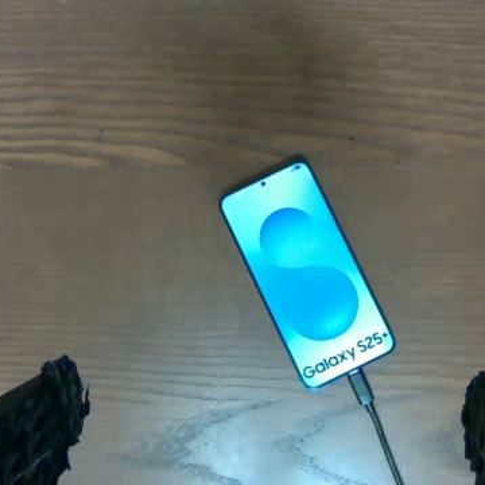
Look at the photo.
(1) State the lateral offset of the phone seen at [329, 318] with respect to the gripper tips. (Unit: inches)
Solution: 1.6 in to the right
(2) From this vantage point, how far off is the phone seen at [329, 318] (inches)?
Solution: 12.6 in
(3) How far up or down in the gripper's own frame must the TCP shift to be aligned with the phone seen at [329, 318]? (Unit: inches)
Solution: 4.7 in down
